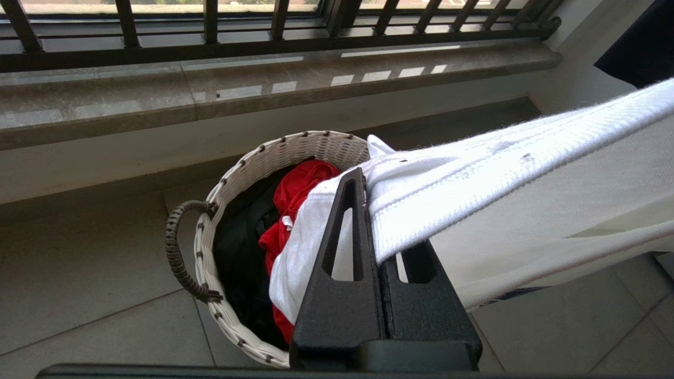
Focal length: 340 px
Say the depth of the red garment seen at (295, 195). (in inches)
approx. 21.0 in

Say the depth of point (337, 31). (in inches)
approx. 28.7 in

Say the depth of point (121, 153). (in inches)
approx. 25.0 in

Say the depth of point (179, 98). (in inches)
approx. 24.0 in

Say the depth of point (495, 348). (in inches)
approx. 33.5 in

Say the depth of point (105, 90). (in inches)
approx. 22.5 in

